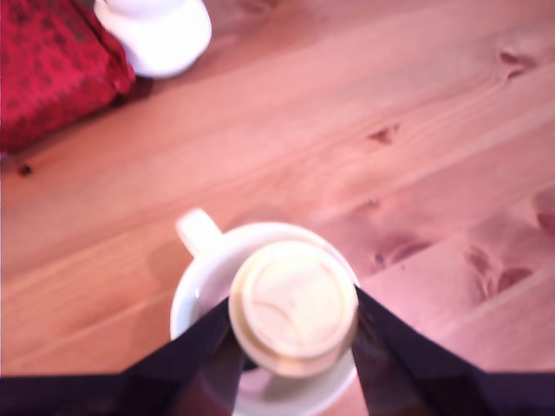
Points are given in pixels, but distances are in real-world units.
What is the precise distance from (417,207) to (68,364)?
243 millimetres

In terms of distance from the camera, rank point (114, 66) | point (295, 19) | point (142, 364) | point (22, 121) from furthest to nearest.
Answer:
point (295, 19) > point (114, 66) > point (22, 121) > point (142, 364)

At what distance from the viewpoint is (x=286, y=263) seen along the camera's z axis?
11.1 centimetres

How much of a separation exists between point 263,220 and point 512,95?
9.33 inches

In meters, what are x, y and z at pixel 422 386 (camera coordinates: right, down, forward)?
(0.025, 0.031, 0.069)

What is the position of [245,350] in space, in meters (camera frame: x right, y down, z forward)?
(-0.009, 0.036, 0.100)

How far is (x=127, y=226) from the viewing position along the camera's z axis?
25.7 centimetres

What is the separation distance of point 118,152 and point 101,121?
0.029 m

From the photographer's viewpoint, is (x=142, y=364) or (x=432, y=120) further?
(x=432, y=120)

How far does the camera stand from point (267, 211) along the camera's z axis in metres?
0.270

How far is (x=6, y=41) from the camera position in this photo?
0.241 m

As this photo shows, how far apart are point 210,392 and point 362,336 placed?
41 mm

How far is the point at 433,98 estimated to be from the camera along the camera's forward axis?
319 mm

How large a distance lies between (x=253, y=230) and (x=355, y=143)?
0.150 m

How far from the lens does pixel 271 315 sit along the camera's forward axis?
10.2 cm

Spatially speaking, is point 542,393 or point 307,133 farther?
point 307,133

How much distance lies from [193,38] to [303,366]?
25.9 cm

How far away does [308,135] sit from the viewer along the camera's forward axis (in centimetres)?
29.5

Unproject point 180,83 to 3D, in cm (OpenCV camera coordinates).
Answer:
(-7.6, -9.9, 30.2)

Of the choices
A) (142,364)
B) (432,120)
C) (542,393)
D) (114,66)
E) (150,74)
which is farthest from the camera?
(432,120)

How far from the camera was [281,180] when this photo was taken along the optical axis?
0.280m

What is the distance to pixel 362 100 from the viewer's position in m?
0.312

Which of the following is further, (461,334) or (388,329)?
(461,334)
